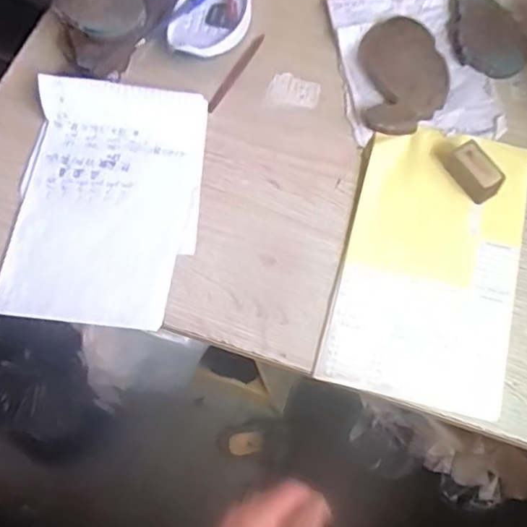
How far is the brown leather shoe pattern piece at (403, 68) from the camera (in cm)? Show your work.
Opposite edges: (401, 16), (401, 135)
Real size parallel to the image plane: about 15.6 cm
Size in pixels = 135 - 16 = 119 px
Focal length: about 570 px
Distance = focal length * real size / size in pixels = 570 * 15.6 / 119 = 74.7 cm
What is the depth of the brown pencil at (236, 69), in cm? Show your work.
Opposite edges: (262, 34), (208, 112)
Real size parallel to the image plane: about 12.6 cm
Size in pixels = sqrt((262 - 208)^2 + (112 - 34)^2) = 95 px
Distance = focal length * real size / size in pixels = 570 * 12.6 / 95 = 75.6 cm
